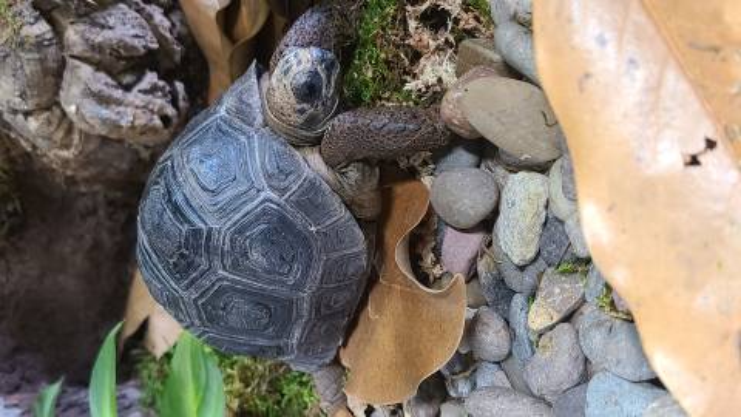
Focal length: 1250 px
Measured from the camera, the large dried leaf at 402,312 is 59 cm away.
The depth at the pinkish stone at 462,249 is 57 cm.
Looking through the camera, the round pebble at 513,118 is about 52 cm away.
Point 127,189 sits deeper in the scene than point 735,76, by 32 cm.
Measured in 3D, the distance from the large dried leaf at 402,312 to the pinkish stone at 462,249 is 4 cm.
The depth of point 232,122 is 59 cm.
The depth at point 331,0 is 60 cm.
The distance from the round pebble at 513,118 to point 735,76 is 12 cm.
